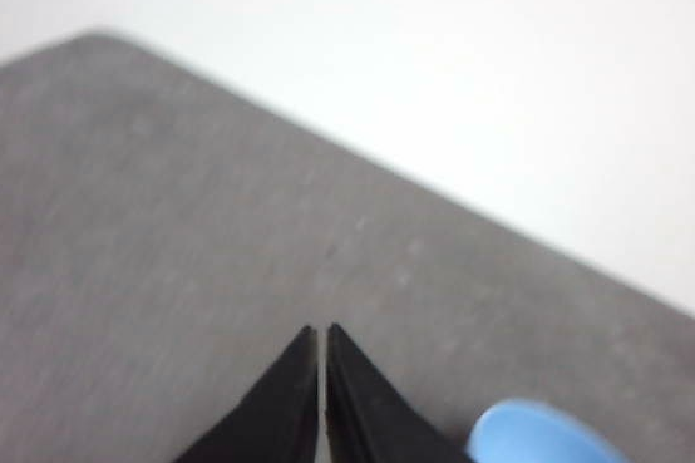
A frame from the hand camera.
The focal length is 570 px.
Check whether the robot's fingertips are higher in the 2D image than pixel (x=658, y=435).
Yes.
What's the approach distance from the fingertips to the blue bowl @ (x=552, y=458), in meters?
Roughly 0.173 m.
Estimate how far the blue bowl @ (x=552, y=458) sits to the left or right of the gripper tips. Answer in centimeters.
Right by 14.2 cm.
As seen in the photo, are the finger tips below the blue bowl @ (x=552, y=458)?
No.
